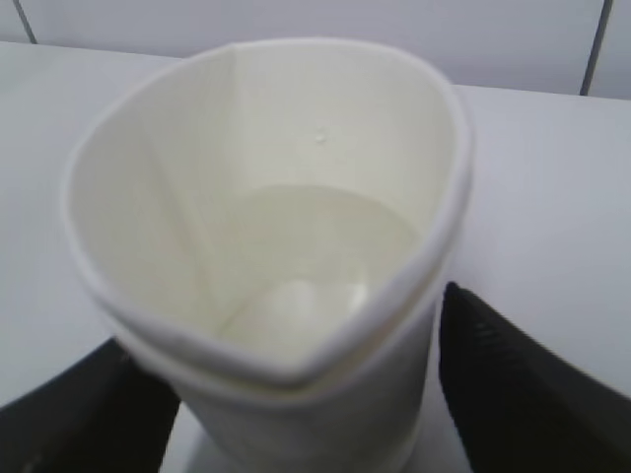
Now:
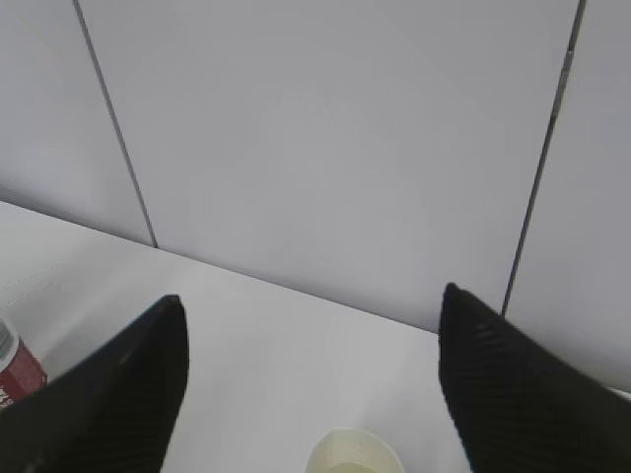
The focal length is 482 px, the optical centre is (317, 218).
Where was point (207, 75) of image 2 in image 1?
out of view
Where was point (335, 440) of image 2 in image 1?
[248, 91]
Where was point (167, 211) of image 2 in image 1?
out of view
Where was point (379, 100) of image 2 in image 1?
out of view
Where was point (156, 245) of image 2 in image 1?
[34, 41]
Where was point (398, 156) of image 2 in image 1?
out of view
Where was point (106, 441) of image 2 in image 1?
on the gripper
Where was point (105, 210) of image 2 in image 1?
out of view
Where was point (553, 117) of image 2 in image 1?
out of view
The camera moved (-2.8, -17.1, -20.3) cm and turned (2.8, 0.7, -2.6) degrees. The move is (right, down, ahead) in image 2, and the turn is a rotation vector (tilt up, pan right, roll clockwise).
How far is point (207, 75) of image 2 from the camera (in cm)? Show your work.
Same point in image 1: out of view, so can't triangulate
Estimated depth: about 42.4 cm
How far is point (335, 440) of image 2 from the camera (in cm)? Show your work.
Same point in image 1: (248, 91)
Lens distortion: small
Without the rotation = (248, 91) rotated by (-2.8, -0.7, 2.6) degrees = (248, 113)
Parallax in y = 113 - 440 = -327 px
Pixels from centre = 113 - 218 = -105 px
Depth = (focal length * move down - pixels from centre * move ahead) / parallax = (482 * (-17.1) - (-105) * (-20.3)) / (-327) = (-8242.2 - 2131.5) / (-327) = -10373.7 / (-327) = 31.7 cm
